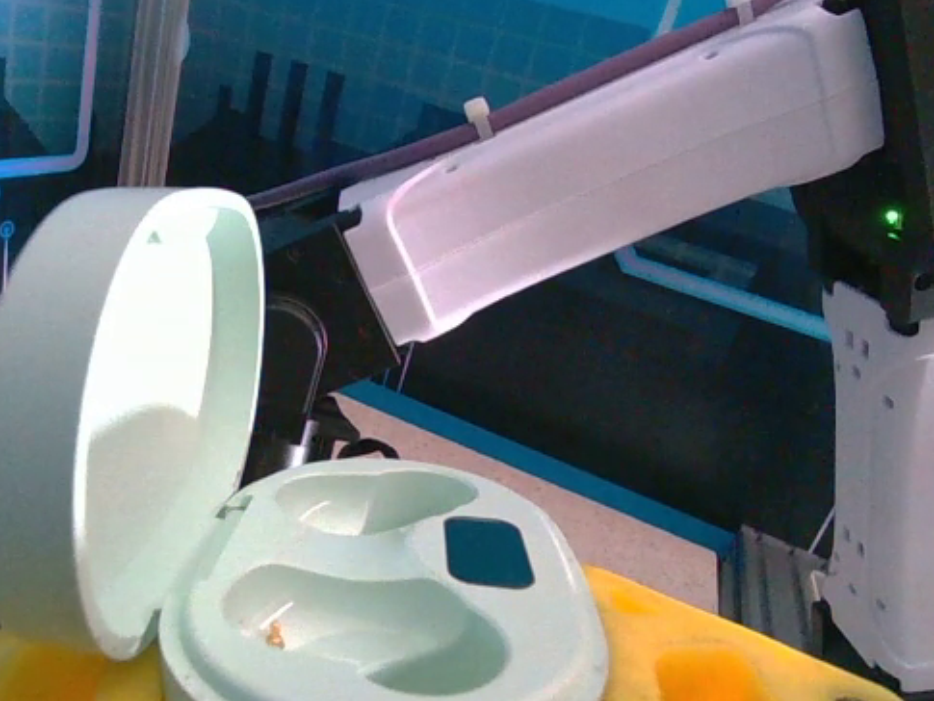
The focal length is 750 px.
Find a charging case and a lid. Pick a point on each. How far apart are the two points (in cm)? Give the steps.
Charging case: at (370, 628), depth ≈ 6.9 cm
Lid: at (54, 455), depth ≈ 5.0 cm
Gap in the image plane ≈ 2.8 cm
Depth gap = 6.9 − 5.0 = 1.9 cm
Straight-line distance = √(gap in the image plane² + depth gap²) = √(2.8² + 1.9²) = 3.4 cm
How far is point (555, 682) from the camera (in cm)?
5.7
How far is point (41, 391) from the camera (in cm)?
5.1
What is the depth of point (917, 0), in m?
0.215
